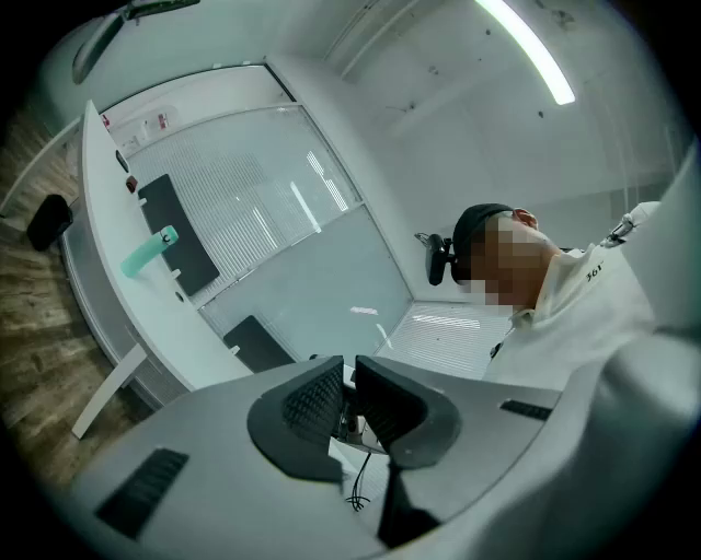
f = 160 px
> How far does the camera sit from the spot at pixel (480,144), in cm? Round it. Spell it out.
One hundred three centimetres.
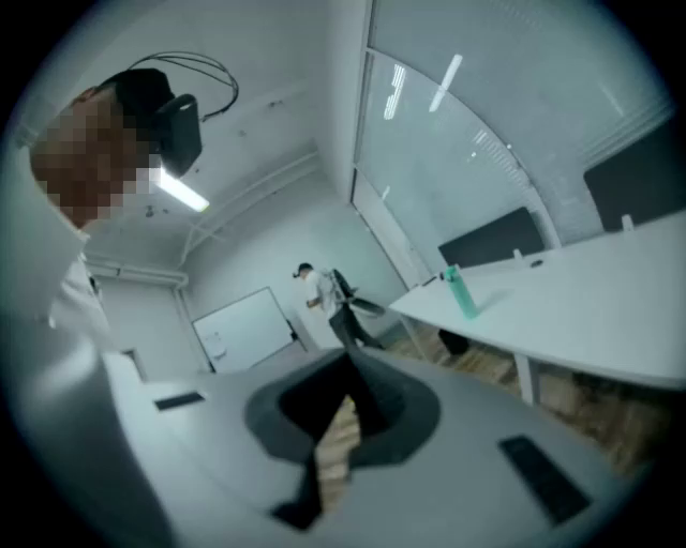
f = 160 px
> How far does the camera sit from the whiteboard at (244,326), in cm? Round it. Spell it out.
One hundred eighty-three centimetres.
